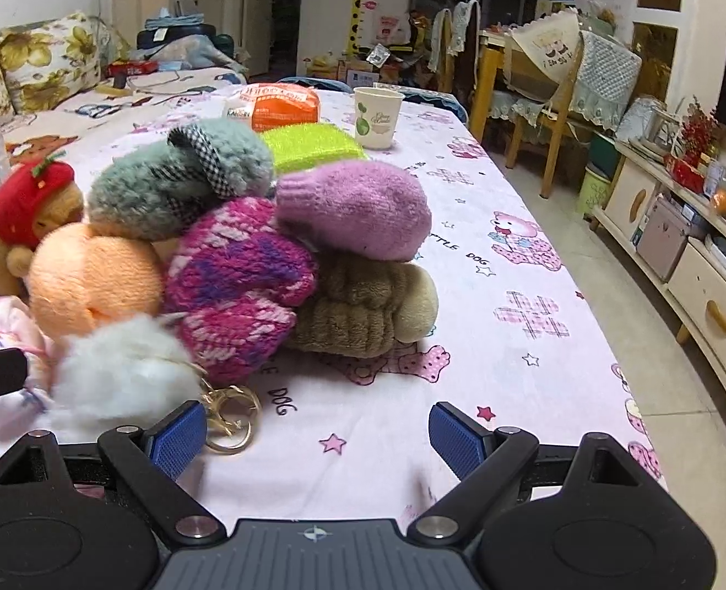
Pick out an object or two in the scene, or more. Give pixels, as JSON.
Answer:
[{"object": "fluffy white pompom", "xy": [122, 373]}, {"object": "heaped knitted mittens", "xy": [243, 285]}]

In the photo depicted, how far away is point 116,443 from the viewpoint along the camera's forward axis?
7.4 cm

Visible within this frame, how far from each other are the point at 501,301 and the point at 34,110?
1.480m

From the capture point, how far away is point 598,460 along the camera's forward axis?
77 millimetres

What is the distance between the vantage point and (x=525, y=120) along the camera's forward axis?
1.851 metres

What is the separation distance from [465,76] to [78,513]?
8.033 feet

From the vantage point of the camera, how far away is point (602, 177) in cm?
148.7

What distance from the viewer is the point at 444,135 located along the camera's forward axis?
588 millimetres

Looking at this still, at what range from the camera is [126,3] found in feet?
5.331

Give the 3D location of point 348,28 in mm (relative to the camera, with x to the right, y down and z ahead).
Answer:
(-65, -2614, 3410)

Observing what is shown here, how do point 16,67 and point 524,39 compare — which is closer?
point 16,67

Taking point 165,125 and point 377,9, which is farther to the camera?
point 377,9

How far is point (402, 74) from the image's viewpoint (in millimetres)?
3161

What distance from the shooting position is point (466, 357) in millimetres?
206

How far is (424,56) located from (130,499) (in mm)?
3693

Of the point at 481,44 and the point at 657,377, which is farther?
the point at 481,44

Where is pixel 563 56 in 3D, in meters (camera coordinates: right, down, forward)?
(0.901, -1.027, 1.398)

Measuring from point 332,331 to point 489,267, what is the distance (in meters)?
0.150
